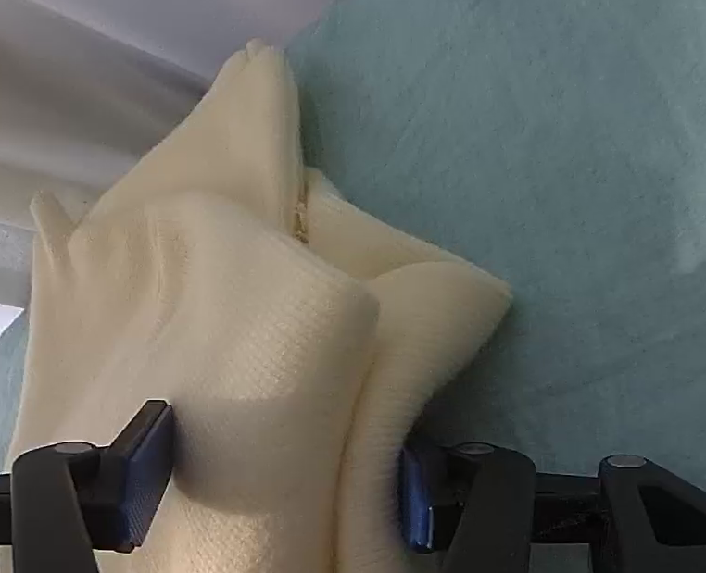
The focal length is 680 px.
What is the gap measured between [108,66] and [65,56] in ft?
0.09

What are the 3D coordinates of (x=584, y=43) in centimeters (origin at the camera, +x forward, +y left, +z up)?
(15.1, -5.6, 5.7)

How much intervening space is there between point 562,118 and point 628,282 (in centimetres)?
4.4

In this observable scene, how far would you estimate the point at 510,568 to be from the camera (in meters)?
0.07

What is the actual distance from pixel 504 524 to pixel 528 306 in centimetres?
8.1

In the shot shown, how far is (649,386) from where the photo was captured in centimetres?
12.6

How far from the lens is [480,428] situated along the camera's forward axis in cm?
15.6

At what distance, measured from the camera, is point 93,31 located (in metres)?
0.36

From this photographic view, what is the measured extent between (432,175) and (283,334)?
83mm

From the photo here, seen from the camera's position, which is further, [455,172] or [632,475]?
[455,172]

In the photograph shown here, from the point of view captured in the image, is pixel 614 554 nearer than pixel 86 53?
Yes

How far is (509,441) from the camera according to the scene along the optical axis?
150 millimetres

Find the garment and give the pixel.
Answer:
(223, 294)

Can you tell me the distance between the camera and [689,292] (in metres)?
0.12

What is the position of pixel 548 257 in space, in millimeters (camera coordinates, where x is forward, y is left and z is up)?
(152, -44, 6)

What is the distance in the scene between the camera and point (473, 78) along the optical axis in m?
0.18

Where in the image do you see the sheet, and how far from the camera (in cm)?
[677, 89], 13.0 cm

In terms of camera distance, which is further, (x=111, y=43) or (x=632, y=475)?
(x=111, y=43)

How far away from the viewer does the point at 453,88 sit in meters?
0.19
